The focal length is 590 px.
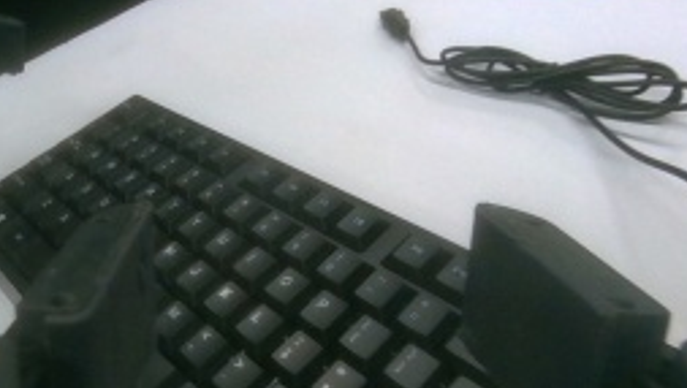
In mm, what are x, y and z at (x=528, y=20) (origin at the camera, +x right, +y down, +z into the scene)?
(117, -112, 404)

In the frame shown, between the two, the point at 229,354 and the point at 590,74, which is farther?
the point at 590,74

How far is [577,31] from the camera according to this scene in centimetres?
38.2

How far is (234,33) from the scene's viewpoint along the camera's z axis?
17.73 inches

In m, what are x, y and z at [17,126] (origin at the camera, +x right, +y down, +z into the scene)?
(-0.226, -0.048, 0.384)

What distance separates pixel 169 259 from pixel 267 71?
19.2cm

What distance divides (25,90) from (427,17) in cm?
30.3

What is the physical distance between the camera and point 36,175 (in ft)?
0.99

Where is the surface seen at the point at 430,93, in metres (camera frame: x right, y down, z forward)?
(0.049, -0.058, 0.352)

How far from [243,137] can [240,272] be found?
5.13 inches

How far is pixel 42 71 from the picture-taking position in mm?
443

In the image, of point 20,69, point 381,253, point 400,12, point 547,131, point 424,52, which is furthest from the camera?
point 400,12

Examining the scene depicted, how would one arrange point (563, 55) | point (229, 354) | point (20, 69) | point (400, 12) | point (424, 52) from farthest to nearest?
point (400, 12) → point (424, 52) → point (563, 55) → point (20, 69) → point (229, 354)

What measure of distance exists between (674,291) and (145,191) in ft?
0.73

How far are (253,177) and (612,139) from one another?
16.3 centimetres

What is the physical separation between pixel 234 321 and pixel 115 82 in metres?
0.27

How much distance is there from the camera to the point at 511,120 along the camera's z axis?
0.32 m

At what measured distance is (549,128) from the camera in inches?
12.31

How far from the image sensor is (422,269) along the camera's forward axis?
0.719ft

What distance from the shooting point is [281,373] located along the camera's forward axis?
19.7cm

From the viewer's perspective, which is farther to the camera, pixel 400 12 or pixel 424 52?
pixel 400 12

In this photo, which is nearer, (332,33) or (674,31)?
(674,31)

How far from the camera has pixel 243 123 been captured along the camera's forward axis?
351 mm
